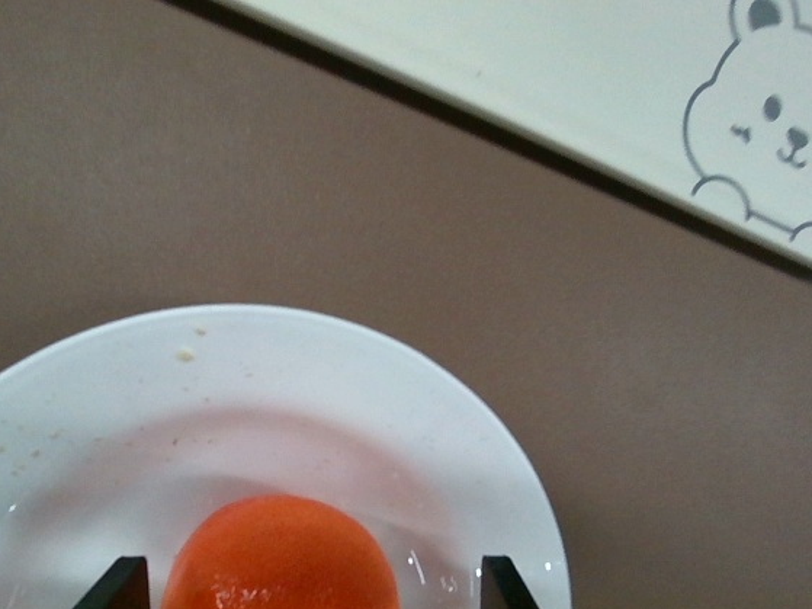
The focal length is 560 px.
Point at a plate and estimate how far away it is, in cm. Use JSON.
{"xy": [90, 457], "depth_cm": 16.6}
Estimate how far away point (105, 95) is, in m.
0.184
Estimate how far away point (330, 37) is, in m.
0.195
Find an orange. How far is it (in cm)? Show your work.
Location: (281, 606)
Edges: (164, 595), (397, 595)
Apparent size = 397 − 164 = 233 px
Actual size ≈ 6.6 cm
Distance = focal length × actual size / apparent size = 560 × 6.6 / 233 = 15.9 cm
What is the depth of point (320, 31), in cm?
19.4
